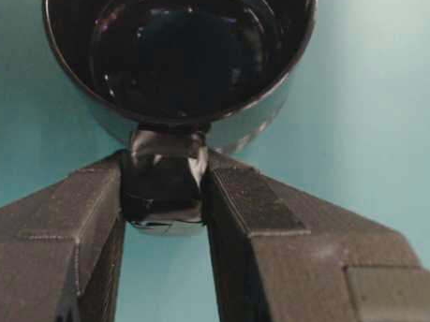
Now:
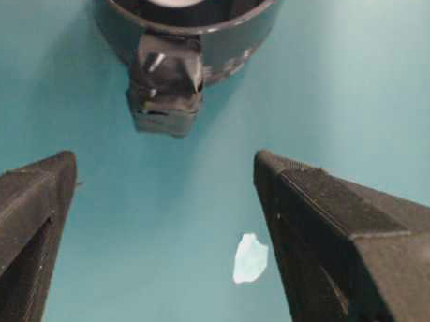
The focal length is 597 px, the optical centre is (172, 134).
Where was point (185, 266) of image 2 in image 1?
out of view
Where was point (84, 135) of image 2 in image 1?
hidden
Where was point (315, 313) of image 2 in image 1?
on the gripper
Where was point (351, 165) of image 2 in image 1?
hidden
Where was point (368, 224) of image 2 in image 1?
on the gripper
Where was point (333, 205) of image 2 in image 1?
on the gripper
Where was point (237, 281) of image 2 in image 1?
out of view
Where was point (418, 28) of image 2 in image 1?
out of view
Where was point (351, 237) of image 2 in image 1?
on the gripper
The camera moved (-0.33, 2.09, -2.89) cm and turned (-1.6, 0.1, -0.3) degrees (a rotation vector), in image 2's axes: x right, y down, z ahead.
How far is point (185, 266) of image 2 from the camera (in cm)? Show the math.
In image 1: out of view, so can't triangulate
Depth ≈ 21.5 cm
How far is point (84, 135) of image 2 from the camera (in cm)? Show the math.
In image 1: hidden, so can't triangulate
Depth ≈ 22.6 cm
